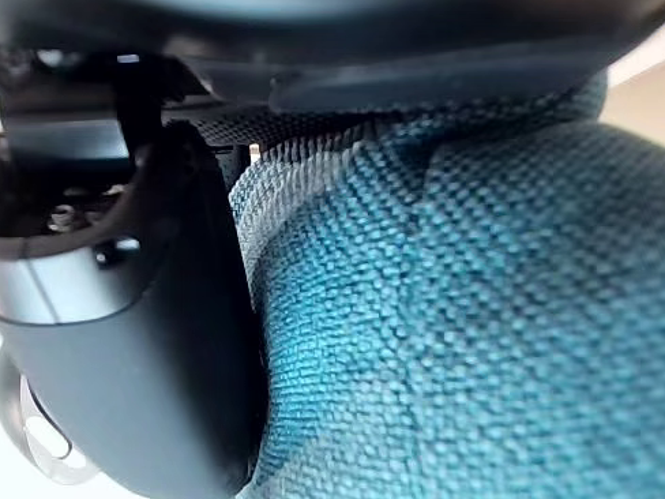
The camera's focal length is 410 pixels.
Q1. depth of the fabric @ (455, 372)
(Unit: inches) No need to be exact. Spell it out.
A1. two inches

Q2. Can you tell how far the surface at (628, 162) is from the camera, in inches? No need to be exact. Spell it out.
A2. two inches

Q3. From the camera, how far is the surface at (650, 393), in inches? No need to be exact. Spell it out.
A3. two inches

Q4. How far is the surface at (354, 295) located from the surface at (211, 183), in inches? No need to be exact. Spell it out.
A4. one inch

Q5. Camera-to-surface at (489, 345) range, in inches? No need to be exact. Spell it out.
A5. two inches

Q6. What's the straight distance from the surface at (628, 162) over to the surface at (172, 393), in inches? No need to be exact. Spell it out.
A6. three inches

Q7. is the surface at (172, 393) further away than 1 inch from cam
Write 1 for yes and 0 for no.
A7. 1

